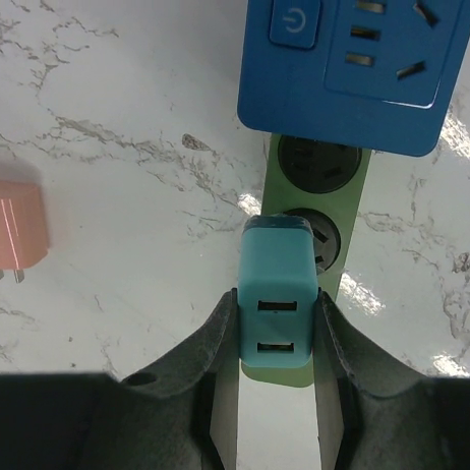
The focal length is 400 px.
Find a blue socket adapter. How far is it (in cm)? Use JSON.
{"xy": [359, 73], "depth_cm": 10.7}
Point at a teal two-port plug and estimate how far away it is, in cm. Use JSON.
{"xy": [278, 277], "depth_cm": 12.5}
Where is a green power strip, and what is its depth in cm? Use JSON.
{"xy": [282, 197], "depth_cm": 18.8}
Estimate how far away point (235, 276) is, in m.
0.240
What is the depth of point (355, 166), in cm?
17.8
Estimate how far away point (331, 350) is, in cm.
9.1
